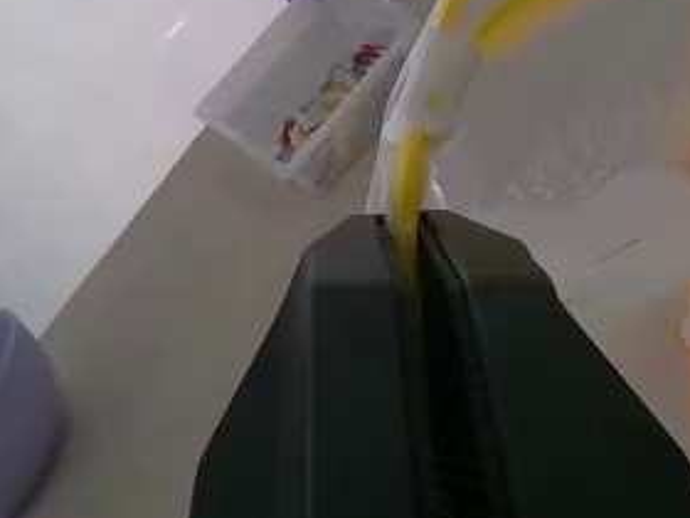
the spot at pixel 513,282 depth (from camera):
79 mm
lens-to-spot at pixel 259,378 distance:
73 mm
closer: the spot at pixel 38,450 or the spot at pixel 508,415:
the spot at pixel 508,415
